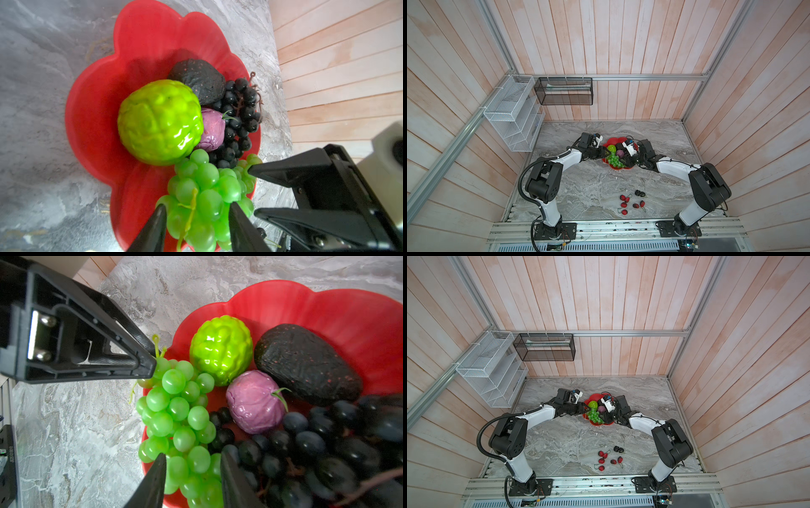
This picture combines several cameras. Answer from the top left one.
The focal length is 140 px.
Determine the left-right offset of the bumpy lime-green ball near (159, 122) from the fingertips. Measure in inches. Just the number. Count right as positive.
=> -1.0
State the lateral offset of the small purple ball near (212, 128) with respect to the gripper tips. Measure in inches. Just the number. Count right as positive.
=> 0.7
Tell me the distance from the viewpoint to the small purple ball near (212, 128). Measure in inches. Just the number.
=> 6.4
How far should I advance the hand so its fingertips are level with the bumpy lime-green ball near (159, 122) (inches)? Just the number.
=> 1.1
